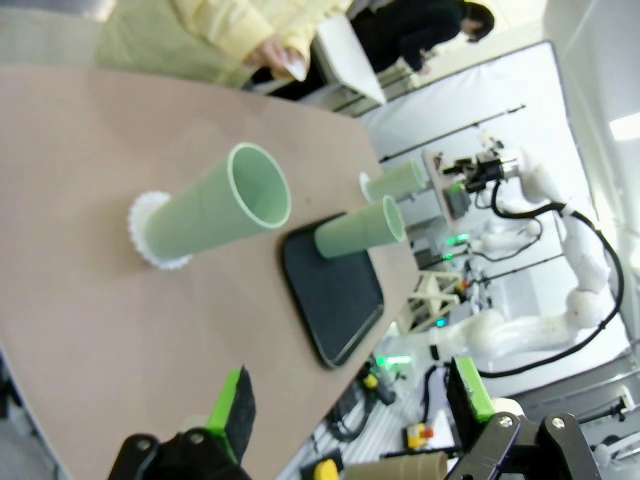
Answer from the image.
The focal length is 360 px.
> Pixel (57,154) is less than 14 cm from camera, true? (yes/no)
No
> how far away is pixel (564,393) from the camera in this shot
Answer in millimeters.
Around 2731 mm
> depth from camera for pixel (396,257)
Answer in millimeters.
Around 1083 mm
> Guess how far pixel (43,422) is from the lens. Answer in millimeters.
Around 227 mm
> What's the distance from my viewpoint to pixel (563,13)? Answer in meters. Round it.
Around 2.49 m
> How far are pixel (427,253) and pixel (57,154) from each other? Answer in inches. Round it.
Around 98 in
